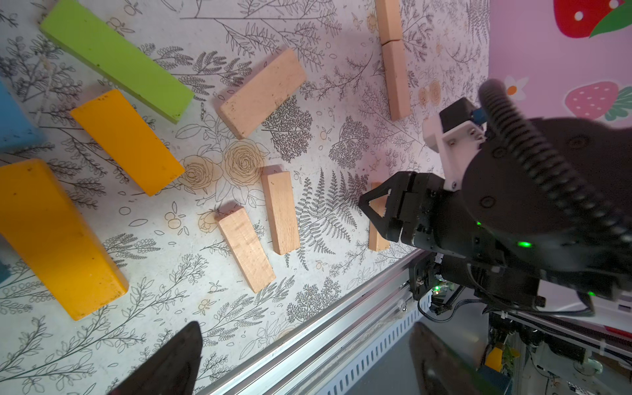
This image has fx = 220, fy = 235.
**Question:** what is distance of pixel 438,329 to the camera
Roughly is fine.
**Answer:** Depth: 46 centimetres.

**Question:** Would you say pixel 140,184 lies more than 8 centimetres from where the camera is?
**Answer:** yes

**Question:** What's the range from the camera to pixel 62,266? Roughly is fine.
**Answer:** It's roughly 13 centimetres from the lens.

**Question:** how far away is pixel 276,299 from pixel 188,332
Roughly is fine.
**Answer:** Just about 16 centimetres.

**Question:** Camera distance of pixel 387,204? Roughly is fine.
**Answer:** Close to 23 centimetres.

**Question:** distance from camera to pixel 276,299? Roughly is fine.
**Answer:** Estimated at 24 centimetres.

